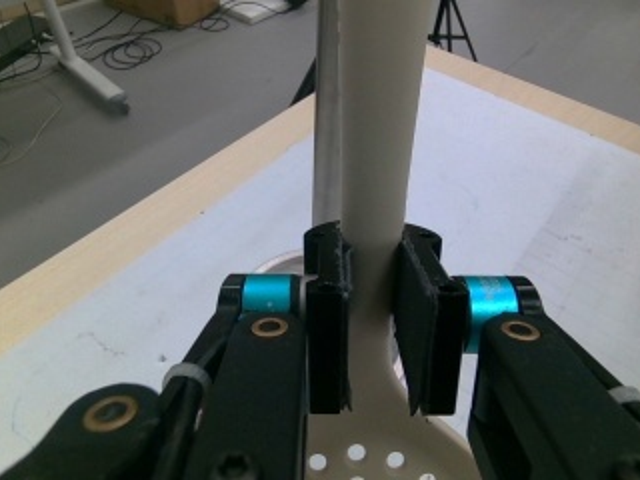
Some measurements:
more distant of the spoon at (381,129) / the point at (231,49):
point at (231,49)
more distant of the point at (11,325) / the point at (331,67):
point at (11,325)
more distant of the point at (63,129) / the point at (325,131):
point at (63,129)
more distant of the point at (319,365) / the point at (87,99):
point at (87,99)
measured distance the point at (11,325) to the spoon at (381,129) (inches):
14.5
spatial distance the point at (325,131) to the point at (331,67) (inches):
1.2
